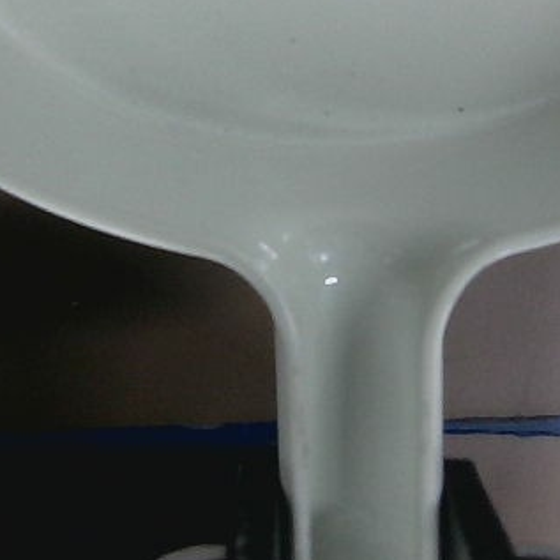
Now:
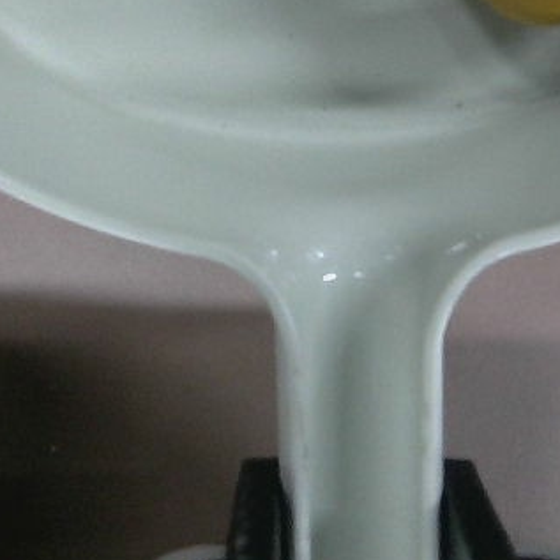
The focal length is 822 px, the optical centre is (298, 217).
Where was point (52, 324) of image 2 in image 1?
hidden
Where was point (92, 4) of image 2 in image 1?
out of view
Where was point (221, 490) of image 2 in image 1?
[238, 344]
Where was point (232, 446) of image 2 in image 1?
[247, 300]
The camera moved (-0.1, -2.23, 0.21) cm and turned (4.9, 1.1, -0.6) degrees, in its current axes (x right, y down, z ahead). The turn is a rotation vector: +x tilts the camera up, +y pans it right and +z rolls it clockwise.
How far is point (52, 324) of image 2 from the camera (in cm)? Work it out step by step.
Same point in image 1: hidden, so can't triangulate
Estimated depth ≈ 23.7 cm
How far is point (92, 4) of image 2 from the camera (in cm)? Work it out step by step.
Same point in image 1: out of view, so can't triangulate
Estimated depth ≈ 19.0 cm
